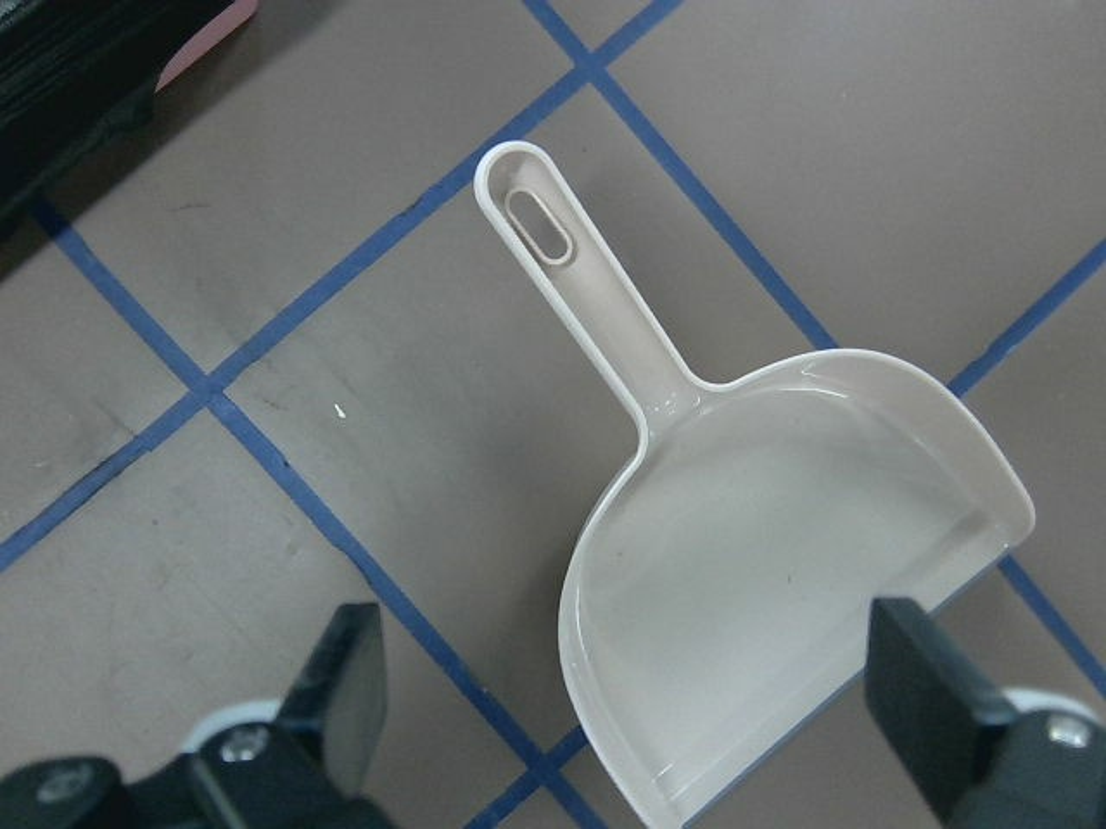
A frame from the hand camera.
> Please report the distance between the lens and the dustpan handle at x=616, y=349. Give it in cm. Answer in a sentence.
In camera coordinates, the dustpan handle at x=616, y=349 has a depth of 33.3 cm.
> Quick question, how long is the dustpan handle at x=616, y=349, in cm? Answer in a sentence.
The physical length of the dustpan handle at x=616, y=349 comes to roughly 13.5 cm.
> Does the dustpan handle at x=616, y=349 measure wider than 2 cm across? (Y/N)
Y
